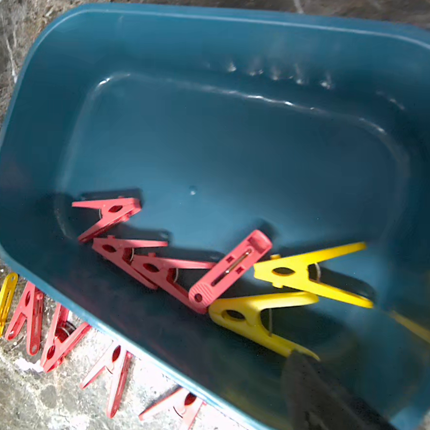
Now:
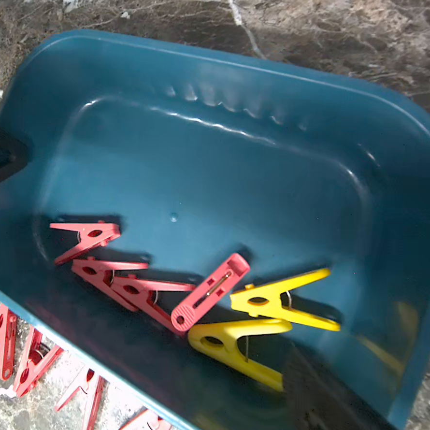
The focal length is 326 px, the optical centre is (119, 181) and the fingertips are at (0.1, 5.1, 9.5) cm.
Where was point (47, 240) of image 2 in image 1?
[69, 219]
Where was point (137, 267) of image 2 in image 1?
[157, 245]
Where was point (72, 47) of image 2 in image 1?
[84, 22]
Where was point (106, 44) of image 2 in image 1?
[121, 16]
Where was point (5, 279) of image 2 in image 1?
[29, 257]
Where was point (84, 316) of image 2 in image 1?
[106, 291]
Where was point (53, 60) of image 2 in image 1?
[65, 37]
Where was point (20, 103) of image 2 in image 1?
[33, 83]
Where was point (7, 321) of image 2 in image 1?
[34, 298]
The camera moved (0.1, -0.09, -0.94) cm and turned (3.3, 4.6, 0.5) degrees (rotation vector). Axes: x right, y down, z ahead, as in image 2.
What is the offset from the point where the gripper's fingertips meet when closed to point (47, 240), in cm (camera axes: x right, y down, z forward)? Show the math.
Match in image 1: (69, 219)
Lens distortion: small
Corrected for the turn = (69, 219) rotated by (-3.3, -4.6, -0.5) degrees = (42, 240)
Parallax in x = 42 − 47 = -5 px, too small to triangulate
Estimated depth ≈ 26.5 cm
Right of the camera ≈ -5.8 cm
Down from the camera ≈ 4.5 cm
Offset = (right, down, depth) − fingertips = (-5.8, 4.5, 26.5) − (0.1, 5.1, 9.5) = (-5.9, -0.6, 17.0) cm
Between the fingers? no
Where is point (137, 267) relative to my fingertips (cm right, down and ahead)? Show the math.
Match in image 1: (157, 245)
Lens distortion: small
Corrected for the turn = (157, 245) rotated by (-3.3, -4.6, -0.5) degrees = (132, 264)
Parallax in x = 132 − 137 = -5 px, too small to triangulate
Estimated depth ≈ 22.8 cm
Right of the camera ≈ 1.3 cm
Down from the camera ≈ 5.6 cm
Offset = (right, down, depth) − fingertips = (1.3, 5.6, 22.8) − (0.1, 5.1, 9.5) = (1.2, 0.5, 13.3) cm
Between the fingers? no
